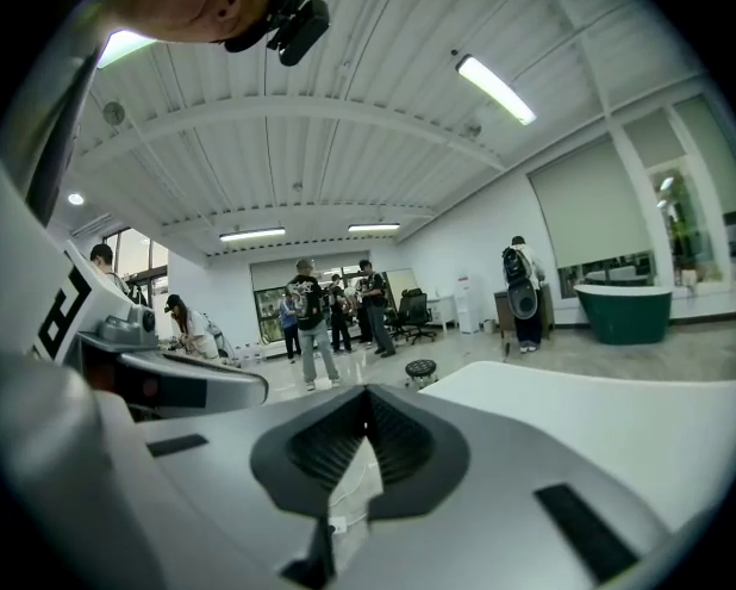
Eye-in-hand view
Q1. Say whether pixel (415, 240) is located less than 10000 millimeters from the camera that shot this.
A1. yes

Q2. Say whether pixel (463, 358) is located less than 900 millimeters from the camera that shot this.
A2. no

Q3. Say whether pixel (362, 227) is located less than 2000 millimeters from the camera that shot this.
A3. no

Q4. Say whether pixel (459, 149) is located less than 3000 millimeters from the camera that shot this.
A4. yes

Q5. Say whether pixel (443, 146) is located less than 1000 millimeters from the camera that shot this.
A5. no

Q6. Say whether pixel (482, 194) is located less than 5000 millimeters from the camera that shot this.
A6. yes

